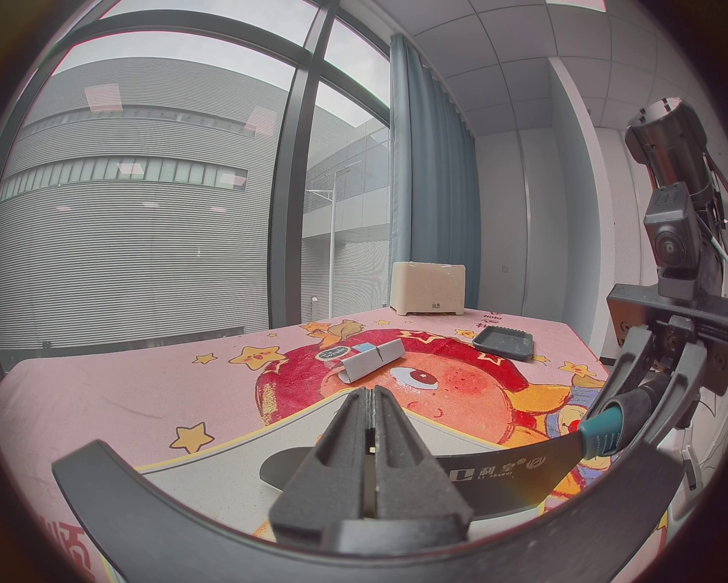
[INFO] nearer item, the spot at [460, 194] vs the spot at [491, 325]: The spot at [491, 325].
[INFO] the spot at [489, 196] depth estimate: 2202 mm.
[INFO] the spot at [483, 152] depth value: 2156 mm.
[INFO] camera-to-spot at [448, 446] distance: 121 mm.
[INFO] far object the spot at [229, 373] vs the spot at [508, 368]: The spot at [508, 368].
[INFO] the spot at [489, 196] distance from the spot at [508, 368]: 2779 mm.
